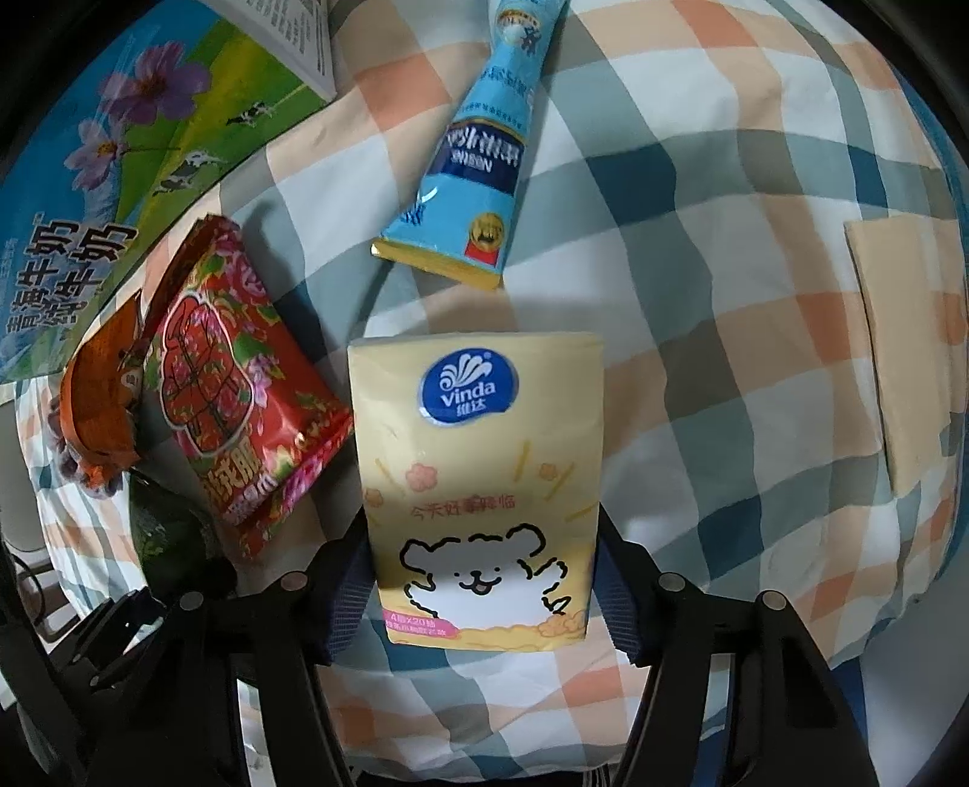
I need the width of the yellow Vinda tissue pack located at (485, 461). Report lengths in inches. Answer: roughly 2.3 in
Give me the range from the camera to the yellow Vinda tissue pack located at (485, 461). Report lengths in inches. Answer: roughly 3.4 in
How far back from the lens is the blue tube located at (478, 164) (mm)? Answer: roughly 81 mm
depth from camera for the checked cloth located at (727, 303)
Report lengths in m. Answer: roughly 0.082 m
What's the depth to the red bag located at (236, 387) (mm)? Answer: roughly 93 mm
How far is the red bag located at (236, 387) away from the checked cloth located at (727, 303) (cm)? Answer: roughly 14.1 cm
